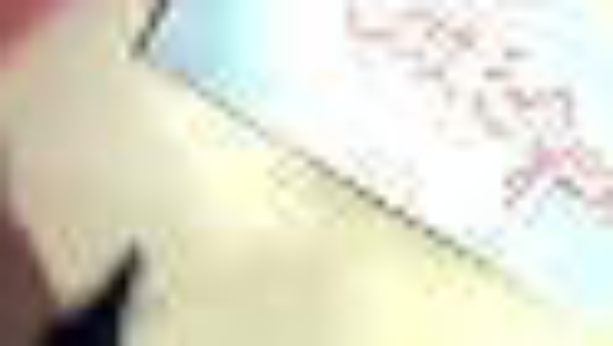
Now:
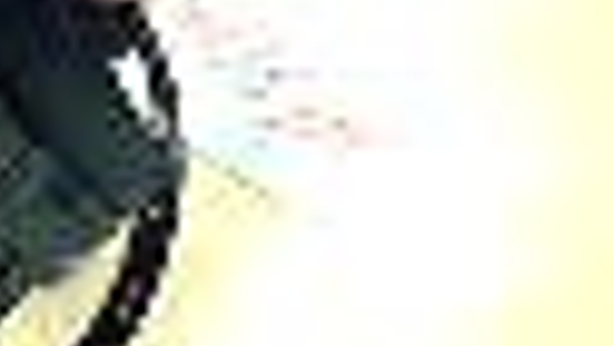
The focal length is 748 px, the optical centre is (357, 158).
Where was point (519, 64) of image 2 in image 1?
out of view
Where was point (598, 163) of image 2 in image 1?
out of view
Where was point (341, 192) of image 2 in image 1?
[513, 134]
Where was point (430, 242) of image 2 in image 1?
out of view
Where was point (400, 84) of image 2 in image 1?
out of view
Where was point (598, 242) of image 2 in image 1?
out of view
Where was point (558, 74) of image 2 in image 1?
out of view
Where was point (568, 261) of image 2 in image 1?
out of view
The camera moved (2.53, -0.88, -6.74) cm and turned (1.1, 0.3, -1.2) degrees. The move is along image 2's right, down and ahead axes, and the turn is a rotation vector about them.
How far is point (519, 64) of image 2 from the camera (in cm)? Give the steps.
Same point in image 1: out of view, so can't triangulate
Depth ≈ 19.0 cm
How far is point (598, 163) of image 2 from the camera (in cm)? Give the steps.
Same point in image 1: out of view, so can't triangulate
Depth ≈ 20.9 cm
